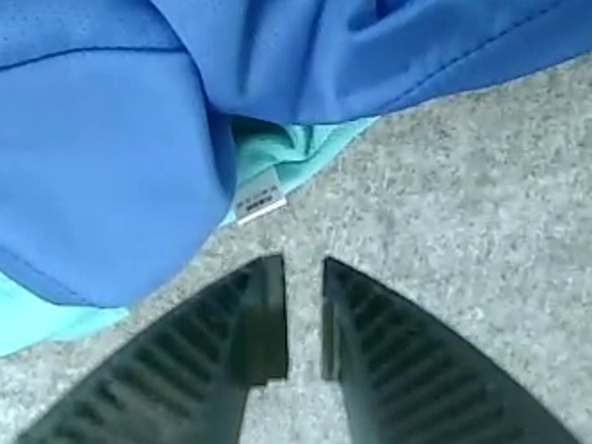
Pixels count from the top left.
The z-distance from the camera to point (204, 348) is 11.1 centimeters.
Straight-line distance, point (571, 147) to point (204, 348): 13.3 centimeters.
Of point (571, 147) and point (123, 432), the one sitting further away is point (571, 147).
